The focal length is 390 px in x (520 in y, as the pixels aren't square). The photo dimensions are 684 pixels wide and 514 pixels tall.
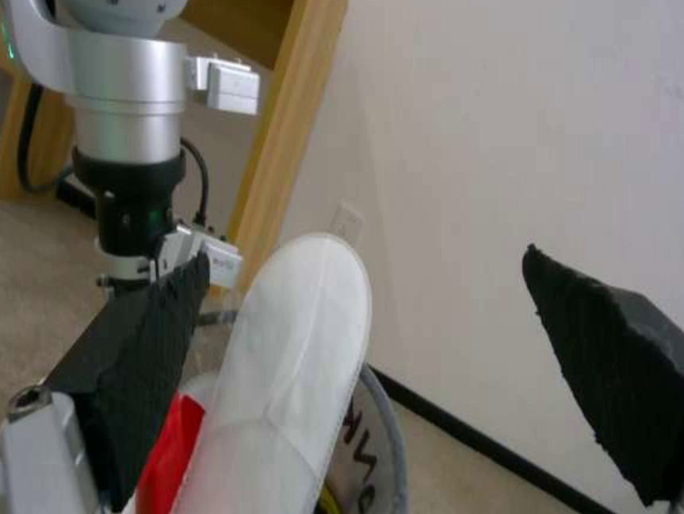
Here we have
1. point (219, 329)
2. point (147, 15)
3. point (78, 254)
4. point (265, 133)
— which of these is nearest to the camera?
point (147, 15)

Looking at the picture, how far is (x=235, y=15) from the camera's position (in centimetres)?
110.9

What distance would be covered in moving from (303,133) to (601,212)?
36.25 inches

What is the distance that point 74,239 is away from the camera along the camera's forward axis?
108.3 cm

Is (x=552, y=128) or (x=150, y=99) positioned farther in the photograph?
(x=552, y=128)

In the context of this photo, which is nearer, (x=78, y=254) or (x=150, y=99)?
(x=150, y=99)

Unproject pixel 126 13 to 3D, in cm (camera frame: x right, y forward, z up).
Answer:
(-12.2, 21.8, 10.3)

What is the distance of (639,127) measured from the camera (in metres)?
1.154

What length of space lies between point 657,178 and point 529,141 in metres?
0.387

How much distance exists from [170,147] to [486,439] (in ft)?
4.142

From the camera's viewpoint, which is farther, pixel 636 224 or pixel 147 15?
pixel 636 224

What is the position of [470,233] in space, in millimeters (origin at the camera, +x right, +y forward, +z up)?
(403, 1221, 53)

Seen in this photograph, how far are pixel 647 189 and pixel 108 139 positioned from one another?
1424 mm

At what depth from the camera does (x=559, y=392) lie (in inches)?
48.39

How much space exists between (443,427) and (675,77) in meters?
1.033

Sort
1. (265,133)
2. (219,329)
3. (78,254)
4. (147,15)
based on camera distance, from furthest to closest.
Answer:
(78,254) → (265,133) → (219,329) → (147,15)

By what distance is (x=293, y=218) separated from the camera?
4.090 feet

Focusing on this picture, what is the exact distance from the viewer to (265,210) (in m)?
0.950

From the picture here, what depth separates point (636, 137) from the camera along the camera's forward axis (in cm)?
115.8

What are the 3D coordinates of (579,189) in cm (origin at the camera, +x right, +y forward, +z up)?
(72.6, 118.6, 15.3)

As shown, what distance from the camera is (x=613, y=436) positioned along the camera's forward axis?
8.6cm

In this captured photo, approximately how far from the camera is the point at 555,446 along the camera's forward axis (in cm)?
124.2

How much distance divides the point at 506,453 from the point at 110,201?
132.0 cm
